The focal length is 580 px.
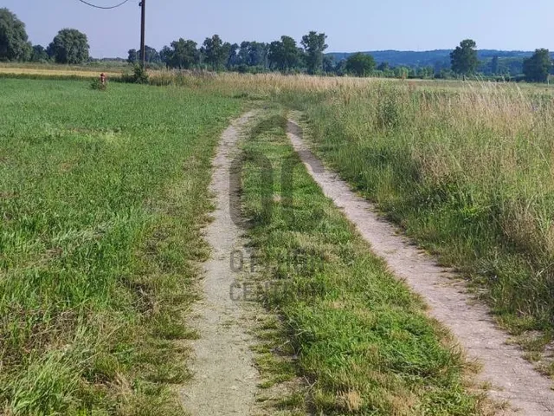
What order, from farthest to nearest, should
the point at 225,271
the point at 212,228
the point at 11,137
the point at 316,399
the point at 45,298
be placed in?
the point at 11,137 → the point at 212,228 → the point at 225,271 → the point at 45,298 → the point at 316,399

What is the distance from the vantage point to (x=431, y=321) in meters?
4.02

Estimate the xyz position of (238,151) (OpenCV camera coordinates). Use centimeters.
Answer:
(-82, -121, 1247)

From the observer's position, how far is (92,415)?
2816 mm

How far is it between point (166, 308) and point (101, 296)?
455 millimetres

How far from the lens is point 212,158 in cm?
1151

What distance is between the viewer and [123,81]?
137 ft

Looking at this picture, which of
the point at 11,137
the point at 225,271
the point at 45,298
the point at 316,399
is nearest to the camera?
the point at 316,399

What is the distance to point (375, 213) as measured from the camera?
744 cm

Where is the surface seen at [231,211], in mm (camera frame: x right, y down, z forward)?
(-563, 48, 7215)

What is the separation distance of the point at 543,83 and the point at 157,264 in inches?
602

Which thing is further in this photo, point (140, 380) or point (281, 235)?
point (281, 235)

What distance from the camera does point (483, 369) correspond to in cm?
341

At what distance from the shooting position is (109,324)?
365 cm

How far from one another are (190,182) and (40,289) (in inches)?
188

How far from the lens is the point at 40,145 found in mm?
11016

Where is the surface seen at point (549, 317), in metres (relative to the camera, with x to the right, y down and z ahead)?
(1.93, 0.77, 4.12)

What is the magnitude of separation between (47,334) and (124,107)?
62.7ft

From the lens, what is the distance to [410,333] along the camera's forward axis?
3758 mm

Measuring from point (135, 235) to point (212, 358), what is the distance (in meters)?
2.29

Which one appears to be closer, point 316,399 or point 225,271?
point 316,399

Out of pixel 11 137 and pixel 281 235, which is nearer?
pixel 281 235

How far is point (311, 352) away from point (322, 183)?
601 cm
